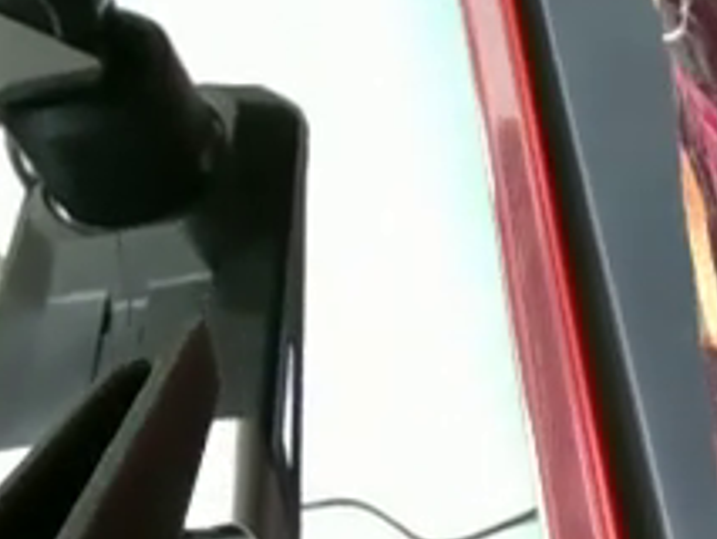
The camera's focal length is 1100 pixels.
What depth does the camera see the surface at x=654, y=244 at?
12.1 inches
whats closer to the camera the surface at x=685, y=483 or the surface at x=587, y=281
the surface at x=685, y=483
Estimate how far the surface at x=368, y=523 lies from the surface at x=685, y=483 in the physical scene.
41.4 inches
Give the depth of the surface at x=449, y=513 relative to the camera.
48.4 inches
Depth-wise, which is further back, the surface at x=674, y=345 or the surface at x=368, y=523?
the surface at x=368, y=523
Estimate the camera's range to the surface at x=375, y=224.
62.2 inches
